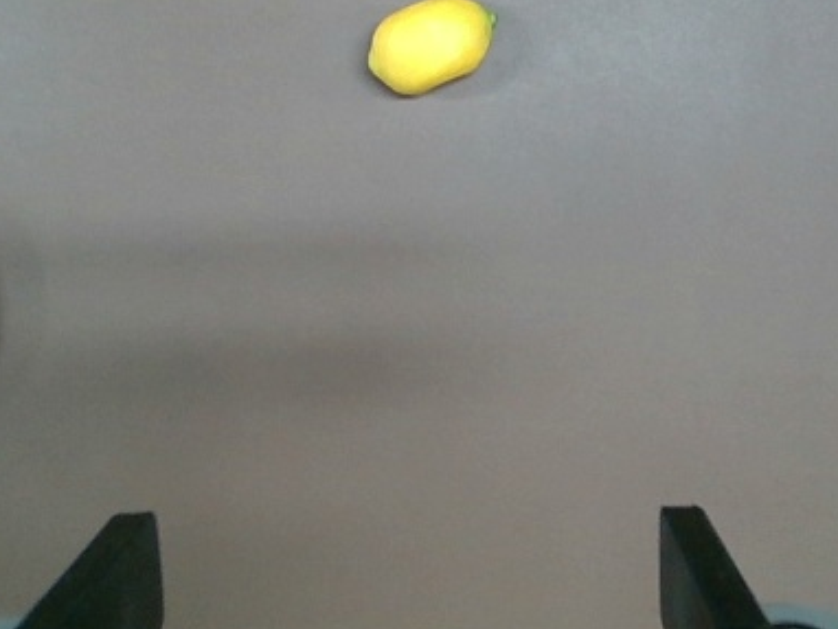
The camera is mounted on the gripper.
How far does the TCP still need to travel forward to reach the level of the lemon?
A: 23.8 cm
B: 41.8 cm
B: 41.8 cm

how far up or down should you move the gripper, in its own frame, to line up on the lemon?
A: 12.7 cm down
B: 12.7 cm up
B: 12.7 cm up

